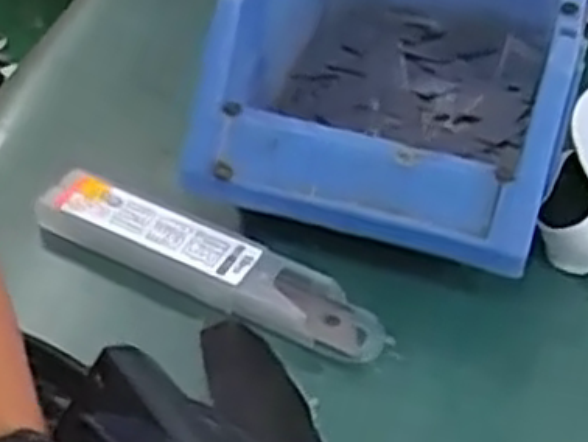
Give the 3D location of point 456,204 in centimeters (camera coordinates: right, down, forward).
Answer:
(5.2, -0.5, 34.2)

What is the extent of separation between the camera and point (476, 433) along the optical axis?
12.80 inches

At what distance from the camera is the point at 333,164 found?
13.81 inches

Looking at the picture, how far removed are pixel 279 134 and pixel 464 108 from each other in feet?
0.34

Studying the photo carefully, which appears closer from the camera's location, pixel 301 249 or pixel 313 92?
pixel 301 249

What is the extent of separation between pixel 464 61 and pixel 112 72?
151mm

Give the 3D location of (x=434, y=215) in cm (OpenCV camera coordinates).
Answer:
(4.5, -0.2, 34.5)

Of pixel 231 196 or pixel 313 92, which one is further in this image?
pixel 313 92

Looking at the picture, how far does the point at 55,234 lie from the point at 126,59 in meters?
0.11

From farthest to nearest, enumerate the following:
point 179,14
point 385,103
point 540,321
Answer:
1. point 179,14
2. point 385,103
3. point 540,321

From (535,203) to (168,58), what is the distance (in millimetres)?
195

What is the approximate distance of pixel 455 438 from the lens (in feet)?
1.06

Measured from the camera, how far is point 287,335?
1.129ft

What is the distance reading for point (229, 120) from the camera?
1.180 feet

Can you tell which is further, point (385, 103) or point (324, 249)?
point (385, 103)

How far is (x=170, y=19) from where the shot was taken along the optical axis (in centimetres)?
49.0

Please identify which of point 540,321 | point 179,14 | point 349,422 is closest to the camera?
point 349,422

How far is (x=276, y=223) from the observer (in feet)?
1.21

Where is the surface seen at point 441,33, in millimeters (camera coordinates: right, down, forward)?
(66, -84, 476)

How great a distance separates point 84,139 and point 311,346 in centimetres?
14.7

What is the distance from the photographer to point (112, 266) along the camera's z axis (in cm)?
36.7

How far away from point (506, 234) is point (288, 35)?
0.488ft

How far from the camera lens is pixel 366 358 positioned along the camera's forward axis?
34.3 centimetres
